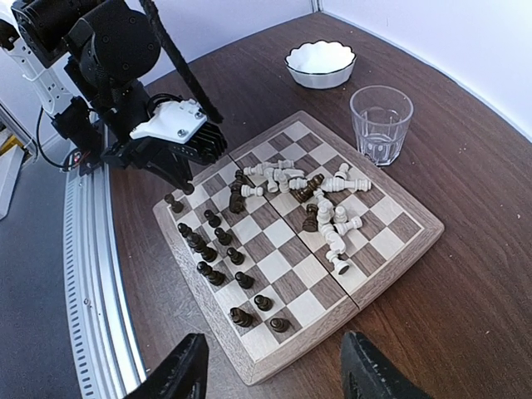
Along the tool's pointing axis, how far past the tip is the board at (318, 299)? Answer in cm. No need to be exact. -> 15 cm from the fingertips.
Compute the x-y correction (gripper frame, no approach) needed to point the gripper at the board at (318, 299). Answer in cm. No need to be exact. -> You'd move 5 cm to the right and 12 cm down.
